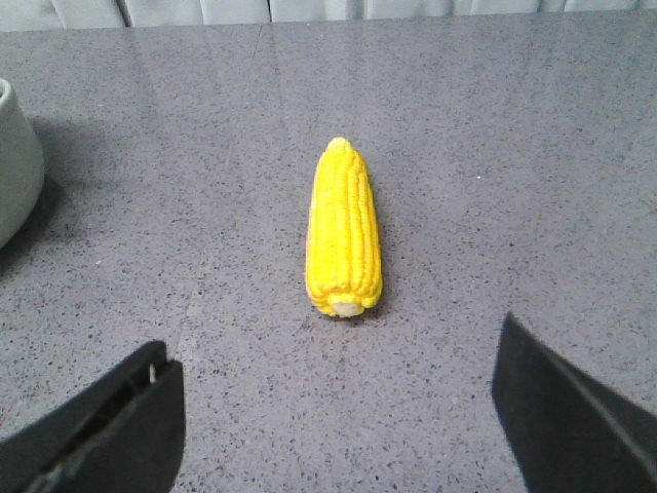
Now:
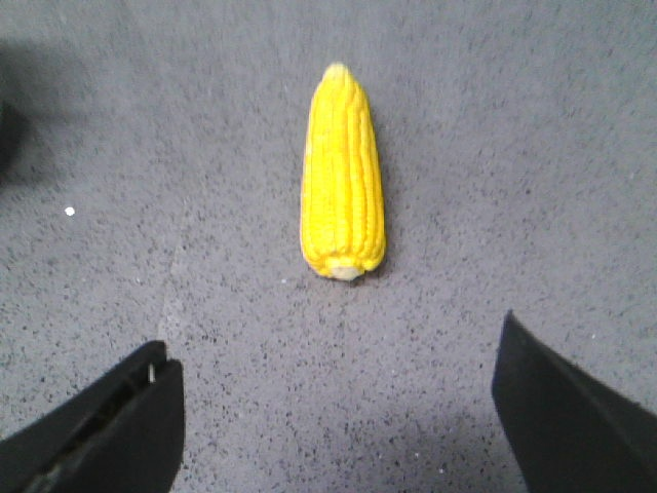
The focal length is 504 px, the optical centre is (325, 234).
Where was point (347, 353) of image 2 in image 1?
[347, 385]
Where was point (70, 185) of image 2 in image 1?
[99, 240]
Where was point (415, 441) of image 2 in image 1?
[412, 465]
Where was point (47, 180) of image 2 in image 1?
[79, 236]
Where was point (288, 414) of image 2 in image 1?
[292, 441]
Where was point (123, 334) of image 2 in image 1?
hidden
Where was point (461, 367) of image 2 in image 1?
[454, 397]
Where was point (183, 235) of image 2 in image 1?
[199, 282]
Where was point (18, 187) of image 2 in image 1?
[53, 242]
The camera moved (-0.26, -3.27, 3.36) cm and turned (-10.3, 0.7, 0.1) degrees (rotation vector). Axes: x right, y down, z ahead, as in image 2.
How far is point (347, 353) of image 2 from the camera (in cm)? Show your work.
In image 1: (347, 385)
Lens distortion: small
Corrected for the turn = (347, 385) rotated by (10.3, -0.7, -0.1) degrees = (340, 290)
Parallax in y = 290 − 353 = -63 px
Pixels from centre = 290 − 234 = 56 px
Depth = (focal length × move down − pixels from centre × move ahead) ÷ parallax = (504 × (-3.27) − 56 × 3.36) ÷ (-63) = (-1648.08 − 188.16) ÷ (-63) = -1836.24 ÷ (-63) = 29.1 cm
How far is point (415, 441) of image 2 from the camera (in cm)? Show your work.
In image 1: (412, 465)
Lens distortion: small
Corrected for the turn = (412, 465) rotated by (10.3, -0.7, -0.1) degrees = (401, 362)
Parallax in y = 362 − 441 = -79 px
Pixels from centre = 362 − 234 = 128 px
Depth = (focal length × move down − pixels from centre × move ahead) ÷ parallax = (504 × (-3.27) − 128 × 3.36) ÷ (-79) = (-1648.08 − 430.08) ÷ (-79) = -2078.16 ÷ (-79) = 26.3 cm
